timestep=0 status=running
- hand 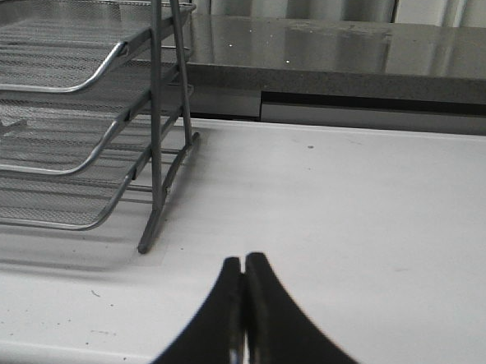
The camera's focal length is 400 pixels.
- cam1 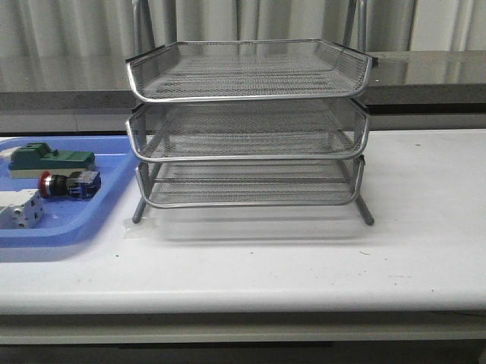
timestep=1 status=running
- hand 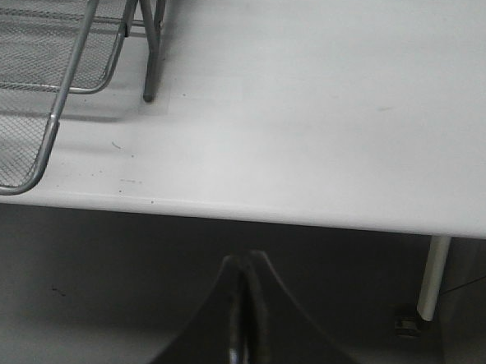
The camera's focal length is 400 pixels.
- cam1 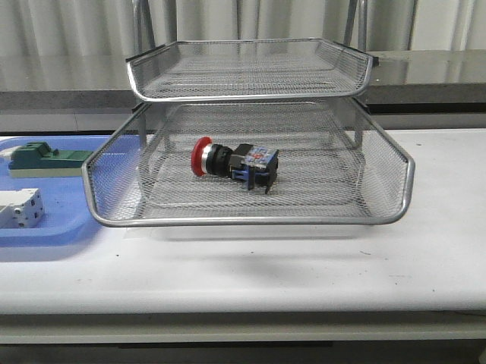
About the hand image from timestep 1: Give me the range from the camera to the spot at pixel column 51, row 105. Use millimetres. 413
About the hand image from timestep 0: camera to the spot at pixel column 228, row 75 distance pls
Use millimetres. 651
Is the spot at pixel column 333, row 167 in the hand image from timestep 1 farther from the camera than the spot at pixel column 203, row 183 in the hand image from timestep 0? no
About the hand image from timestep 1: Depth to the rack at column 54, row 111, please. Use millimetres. 265
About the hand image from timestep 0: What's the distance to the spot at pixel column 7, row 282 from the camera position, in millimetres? 350
